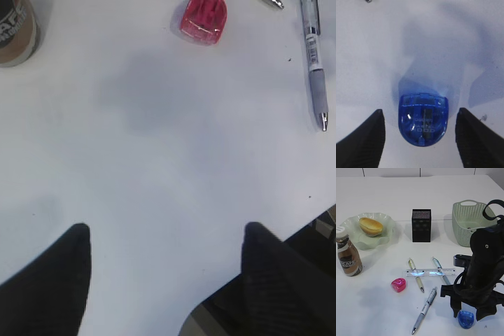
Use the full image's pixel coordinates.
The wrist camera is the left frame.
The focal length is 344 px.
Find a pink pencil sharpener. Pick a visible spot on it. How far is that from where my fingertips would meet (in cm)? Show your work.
Where the fingertips would meet: at (167, 247), depth ≈ 12.0 cm
Pink pencil sharpener: at (202, 17), depth ≈ 29.8 cm
Ahead = object depth - fingertip depth = 29.8 - 12.0 = 17.8 cm
Right of the fingertips ≈ 3.3 cm
Down from the fingertips ≈ -15.2 cm
Straight-line distance = √(ahead² + right² + down²) = √(17.8² + 3.3² + (-15.2)²) = 23.6 cm
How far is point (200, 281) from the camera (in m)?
0.289
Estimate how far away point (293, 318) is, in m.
0.080
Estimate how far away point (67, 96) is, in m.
0.293
